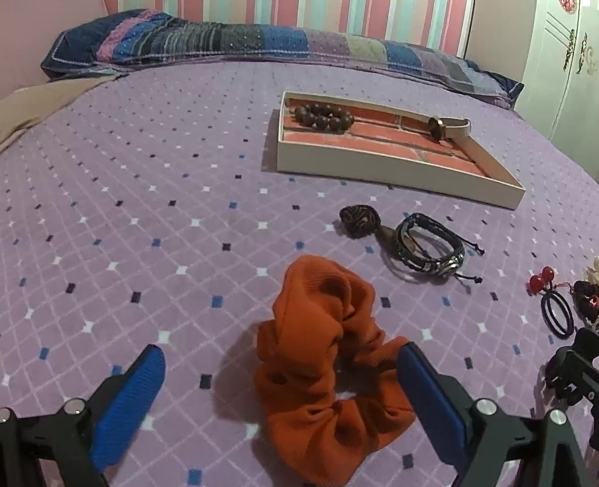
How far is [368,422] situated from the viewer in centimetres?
10.8

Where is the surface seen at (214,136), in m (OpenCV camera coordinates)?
(-0.110, -0.142, 0.362)

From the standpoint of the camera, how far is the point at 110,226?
208 millimetres

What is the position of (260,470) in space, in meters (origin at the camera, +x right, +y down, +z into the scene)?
(-0.016, 0.103, 0.105)

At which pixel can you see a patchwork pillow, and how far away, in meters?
(258, 42), 0.906 meters

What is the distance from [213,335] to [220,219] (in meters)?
0.105

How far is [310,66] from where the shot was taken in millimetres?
913

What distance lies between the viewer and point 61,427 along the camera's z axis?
0.046 meters

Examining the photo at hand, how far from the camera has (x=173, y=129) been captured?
379mm

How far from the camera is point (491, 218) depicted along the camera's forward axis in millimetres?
293

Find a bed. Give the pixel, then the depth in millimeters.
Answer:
(95, 213), 217 millimeters

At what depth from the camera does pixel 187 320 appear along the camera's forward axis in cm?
15.7

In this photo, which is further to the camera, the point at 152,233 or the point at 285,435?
the point at 152,233

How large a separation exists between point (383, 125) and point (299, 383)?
476 mm

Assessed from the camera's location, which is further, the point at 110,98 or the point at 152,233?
the point at 110,98

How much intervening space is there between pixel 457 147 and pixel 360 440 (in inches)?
20.60

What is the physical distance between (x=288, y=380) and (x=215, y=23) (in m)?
1.663

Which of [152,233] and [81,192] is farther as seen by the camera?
[81,192]

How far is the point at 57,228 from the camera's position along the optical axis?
0.197 metres
